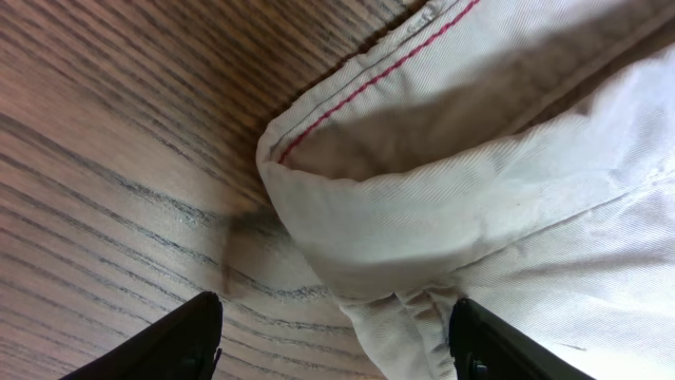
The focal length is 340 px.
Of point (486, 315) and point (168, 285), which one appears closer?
point (486, 315)

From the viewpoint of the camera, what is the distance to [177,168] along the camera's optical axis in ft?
0.293

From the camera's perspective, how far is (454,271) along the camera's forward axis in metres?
0.104

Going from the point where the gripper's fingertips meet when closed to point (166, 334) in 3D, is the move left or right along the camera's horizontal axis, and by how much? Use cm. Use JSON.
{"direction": "left", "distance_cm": 3.4}

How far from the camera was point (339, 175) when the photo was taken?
0.093 m

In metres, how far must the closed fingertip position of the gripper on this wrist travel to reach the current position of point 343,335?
0.022

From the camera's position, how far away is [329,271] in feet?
0.325

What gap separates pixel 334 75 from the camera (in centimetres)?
8.3

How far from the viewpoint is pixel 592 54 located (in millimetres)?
86

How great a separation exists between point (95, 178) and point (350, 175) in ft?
0.219

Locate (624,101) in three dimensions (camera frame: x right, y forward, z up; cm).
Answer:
(7.3, 8.7, 2.3)

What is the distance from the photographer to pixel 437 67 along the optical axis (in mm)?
84

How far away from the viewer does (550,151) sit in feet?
0.294

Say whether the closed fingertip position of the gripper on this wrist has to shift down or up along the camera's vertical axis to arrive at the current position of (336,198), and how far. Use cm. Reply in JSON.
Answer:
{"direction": "up", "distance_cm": 3.2}

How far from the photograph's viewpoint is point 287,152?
0.090 m

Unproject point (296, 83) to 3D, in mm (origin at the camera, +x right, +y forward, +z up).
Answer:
(-10, 84, 26)

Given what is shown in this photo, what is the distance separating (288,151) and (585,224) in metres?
0.091

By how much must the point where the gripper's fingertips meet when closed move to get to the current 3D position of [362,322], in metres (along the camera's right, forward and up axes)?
(0.008, 0.013, -0.008)

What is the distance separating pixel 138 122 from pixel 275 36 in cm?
4.0

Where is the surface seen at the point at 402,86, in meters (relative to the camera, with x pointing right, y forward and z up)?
(0.016, 0.085, 0.026)

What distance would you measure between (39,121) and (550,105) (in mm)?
128

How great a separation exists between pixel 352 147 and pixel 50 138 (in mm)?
76

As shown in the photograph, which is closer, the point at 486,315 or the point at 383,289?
the point at 486,315
